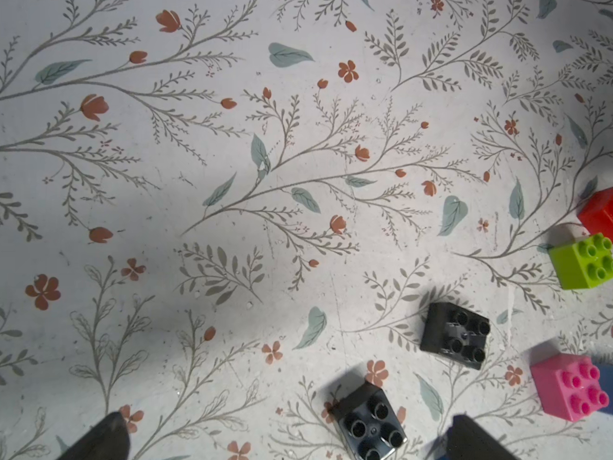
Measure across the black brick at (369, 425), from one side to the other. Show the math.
Actual span ≈ 3.1 cm
Edge pixels: (343, 438), (394, 414)
Span in pixels = sqrt((394 - 343)^2 + (438 - 414)^2) = 56 px
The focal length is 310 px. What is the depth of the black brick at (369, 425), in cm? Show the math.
Distance from the camera = focal length * actual span / span in pixels = 310 * 3.1 / 56 = 17.2 cm
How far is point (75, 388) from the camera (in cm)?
16.4
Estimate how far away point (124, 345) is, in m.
0.172
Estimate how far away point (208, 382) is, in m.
0.178
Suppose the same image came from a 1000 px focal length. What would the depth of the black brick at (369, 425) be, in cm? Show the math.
Distance from the camera = focal length * actual span / span in pixels = 1000 * 3.1 / 56 = 55.4 cm
